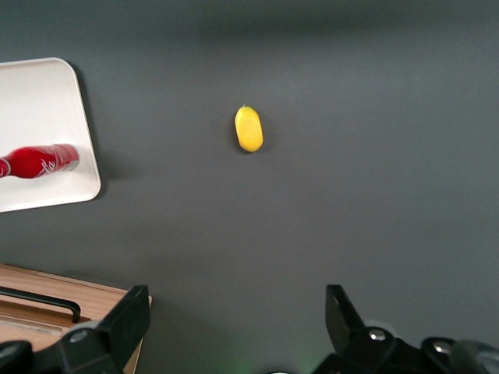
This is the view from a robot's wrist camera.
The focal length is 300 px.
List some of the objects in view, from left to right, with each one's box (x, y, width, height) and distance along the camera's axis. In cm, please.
white tray: [0, 58, 101, 154]; 54.3 cm
red bottle: [0, 144, 79, 34]; 42.3 cm
wooden box: [0, 264, 142, 110]; 47.3 cm
yellow mango: [235, 106, 29, 46]; 53.8 cm

